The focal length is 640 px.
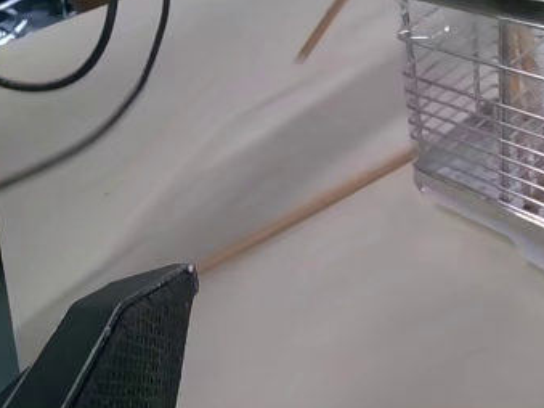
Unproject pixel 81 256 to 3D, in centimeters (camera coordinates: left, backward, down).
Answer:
(12.0, -41.0, 3.4)

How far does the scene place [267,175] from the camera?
431 millimetres

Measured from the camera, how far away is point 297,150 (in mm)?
446

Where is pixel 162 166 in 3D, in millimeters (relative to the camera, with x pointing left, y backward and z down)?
(78, -466, -27)

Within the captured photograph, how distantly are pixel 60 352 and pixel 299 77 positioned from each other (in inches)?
18.30

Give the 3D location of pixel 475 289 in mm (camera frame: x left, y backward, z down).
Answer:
(-104, -315, 44)

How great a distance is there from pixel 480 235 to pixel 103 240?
9.28 inches

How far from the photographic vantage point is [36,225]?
1.459 feet

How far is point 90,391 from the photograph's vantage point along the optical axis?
0.212ft

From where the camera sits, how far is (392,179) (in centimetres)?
40.0

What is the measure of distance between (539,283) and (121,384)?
0.28 meters

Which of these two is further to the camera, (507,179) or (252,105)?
(252,105)

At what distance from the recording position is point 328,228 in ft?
1.24

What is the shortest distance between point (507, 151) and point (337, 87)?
0.20m

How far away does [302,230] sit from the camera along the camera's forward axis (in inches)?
15.00

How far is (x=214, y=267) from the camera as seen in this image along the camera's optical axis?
374mm

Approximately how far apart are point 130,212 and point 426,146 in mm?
199

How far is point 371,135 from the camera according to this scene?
1.447ft

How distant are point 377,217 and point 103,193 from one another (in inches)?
7.80
